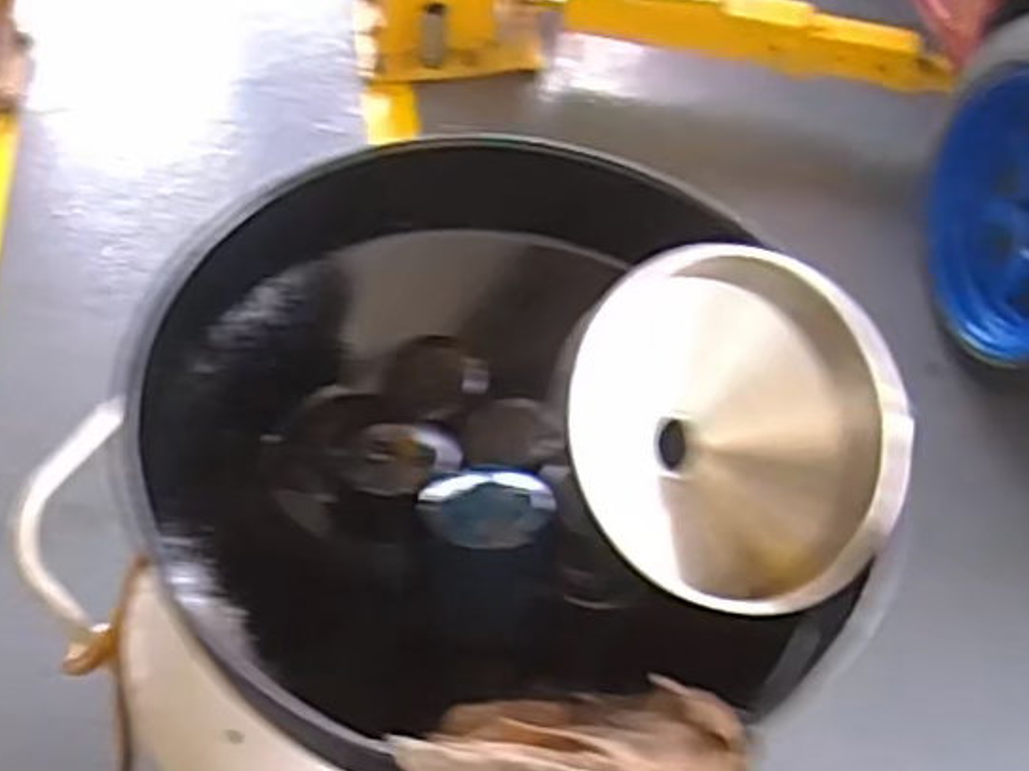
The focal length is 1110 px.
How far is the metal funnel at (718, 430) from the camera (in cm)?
60.4
